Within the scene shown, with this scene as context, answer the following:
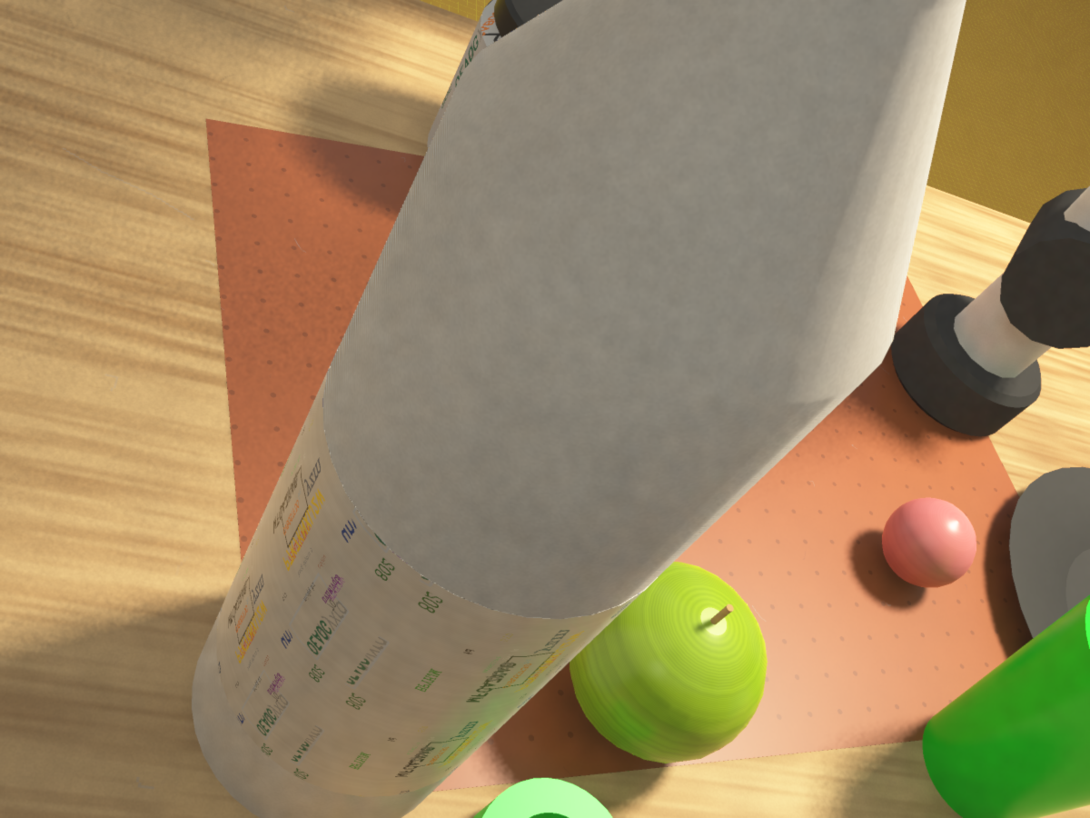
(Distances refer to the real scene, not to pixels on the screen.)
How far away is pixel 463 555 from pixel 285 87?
14.83 inches

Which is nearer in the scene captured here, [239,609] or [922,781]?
[239,609]

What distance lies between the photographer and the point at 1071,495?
57.6 cm

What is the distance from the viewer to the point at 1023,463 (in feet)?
1.957

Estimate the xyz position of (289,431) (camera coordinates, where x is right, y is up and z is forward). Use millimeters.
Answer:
(-95, -8, 415)

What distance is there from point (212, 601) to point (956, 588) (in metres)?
0.337

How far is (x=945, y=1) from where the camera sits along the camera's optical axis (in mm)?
150

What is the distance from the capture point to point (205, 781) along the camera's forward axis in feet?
1.087

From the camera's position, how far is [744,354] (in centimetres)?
16.6

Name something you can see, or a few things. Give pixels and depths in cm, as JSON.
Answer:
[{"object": "ball", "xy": [929, 543], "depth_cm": 47.8}]

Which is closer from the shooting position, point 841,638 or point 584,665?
point 584,665

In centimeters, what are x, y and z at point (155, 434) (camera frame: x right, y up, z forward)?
(-13.7, -0.9, 39.1)

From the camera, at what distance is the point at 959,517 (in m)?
0.484

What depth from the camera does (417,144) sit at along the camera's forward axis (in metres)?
0.540

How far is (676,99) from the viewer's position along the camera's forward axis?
0.508 feet

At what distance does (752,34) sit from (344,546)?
132 millimetres

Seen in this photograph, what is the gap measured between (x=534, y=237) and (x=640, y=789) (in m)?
0.277

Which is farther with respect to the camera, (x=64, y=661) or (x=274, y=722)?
(x=64, y=661)
